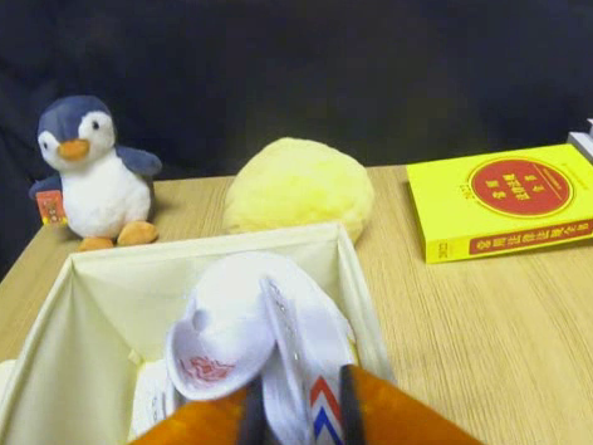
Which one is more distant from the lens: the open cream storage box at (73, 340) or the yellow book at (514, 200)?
the yellow book
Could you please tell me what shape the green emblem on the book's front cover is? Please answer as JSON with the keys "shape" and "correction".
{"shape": "round", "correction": "The emblem on the book's cover is red, not green."}
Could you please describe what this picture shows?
A gripper with orange parts reaches over an open cream-coloured box holding white items, on a wood-grain table with a toy penguin, a fluffy yellow object and a yellow book against a dark backdrop.
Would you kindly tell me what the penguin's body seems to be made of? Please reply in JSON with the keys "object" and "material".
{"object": "penguin", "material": "soft plush fabric"}
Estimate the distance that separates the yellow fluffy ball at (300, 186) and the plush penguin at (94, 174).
10.4 inches
